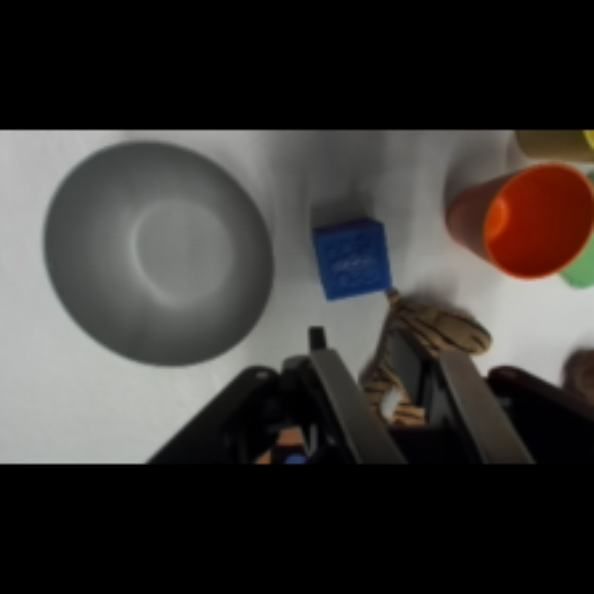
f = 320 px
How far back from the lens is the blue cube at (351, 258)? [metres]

0.264 metres.

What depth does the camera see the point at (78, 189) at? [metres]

0.249 metres.

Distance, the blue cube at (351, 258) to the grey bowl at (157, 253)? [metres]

0.185 metres.

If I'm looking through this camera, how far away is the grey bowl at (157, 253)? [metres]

0.309 metres.

